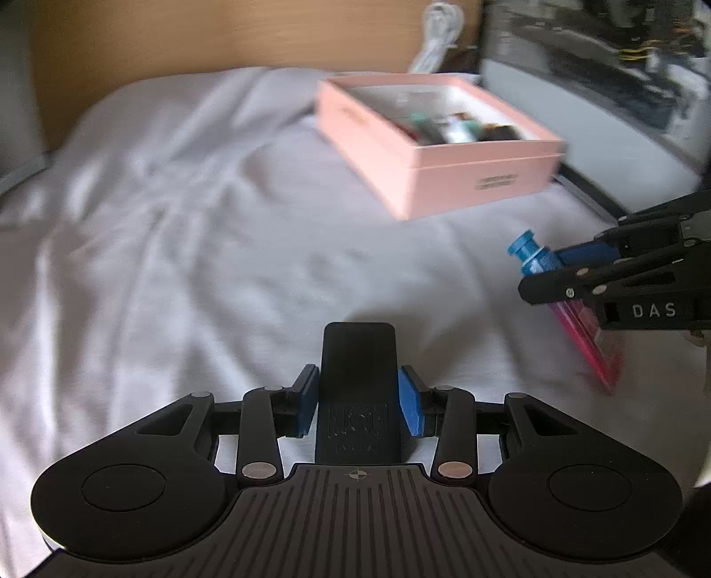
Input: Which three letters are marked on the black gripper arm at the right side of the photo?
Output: DAS
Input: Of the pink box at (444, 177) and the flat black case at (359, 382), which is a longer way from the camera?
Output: the pink box
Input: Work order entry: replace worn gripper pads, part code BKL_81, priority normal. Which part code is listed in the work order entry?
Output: BKL_81
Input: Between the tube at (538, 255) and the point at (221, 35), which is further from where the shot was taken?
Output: the point at (221, 35)
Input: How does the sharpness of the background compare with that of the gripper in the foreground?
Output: The background is blurry, while the gripper in the foreground is sharper.
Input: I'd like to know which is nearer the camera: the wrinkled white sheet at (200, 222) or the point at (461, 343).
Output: the point at (461, 343)
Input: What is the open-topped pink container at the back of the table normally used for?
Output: Holding small items
